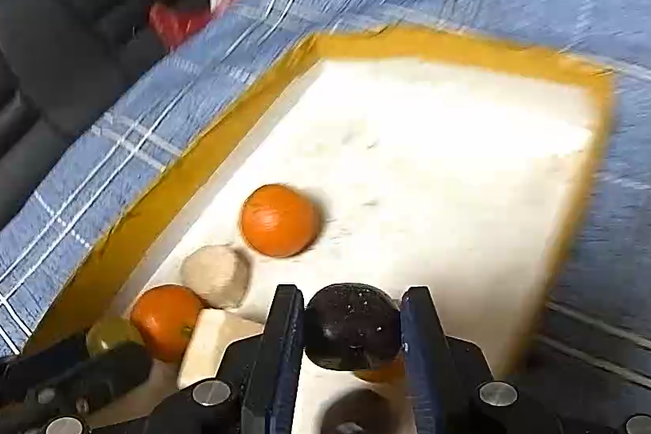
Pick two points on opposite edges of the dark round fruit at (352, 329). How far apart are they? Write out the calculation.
Actual size ≈ 2.2 cm
Endpoints: (352, 283), (352, 370)
Size in the image = 370 − 283 = 87 px
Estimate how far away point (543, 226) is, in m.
0.199
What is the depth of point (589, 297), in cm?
17.4
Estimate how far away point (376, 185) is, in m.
0.243
